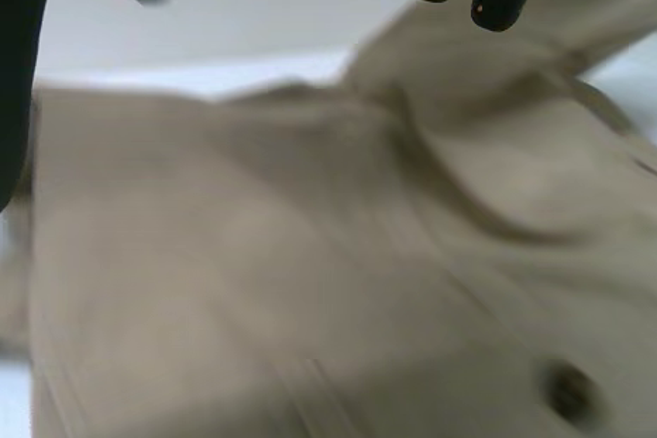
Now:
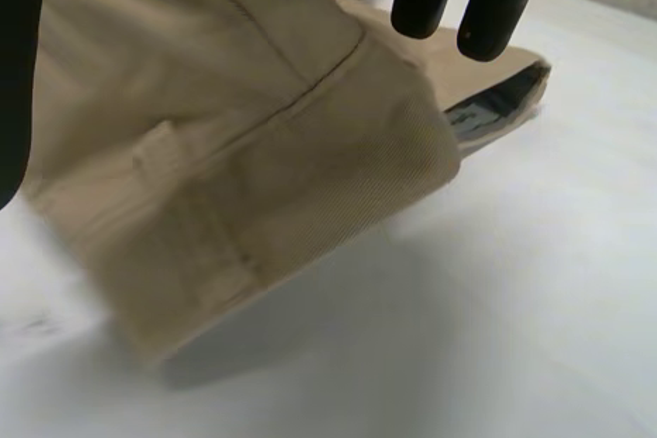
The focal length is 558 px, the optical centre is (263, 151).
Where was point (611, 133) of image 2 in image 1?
out of view
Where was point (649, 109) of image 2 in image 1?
out of view
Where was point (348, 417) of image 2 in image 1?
out of view
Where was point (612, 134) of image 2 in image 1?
out of view
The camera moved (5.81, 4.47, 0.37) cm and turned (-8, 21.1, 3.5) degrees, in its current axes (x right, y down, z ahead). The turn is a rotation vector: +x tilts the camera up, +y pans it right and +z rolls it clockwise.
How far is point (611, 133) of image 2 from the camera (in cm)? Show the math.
In image 1: out of view, so can't triangulate
Depth by eye ≈ 34.0 cm
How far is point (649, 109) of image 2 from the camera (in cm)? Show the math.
In image 1: out of view, so can't triangulate
Depth by eye ≈ 37.9 cm
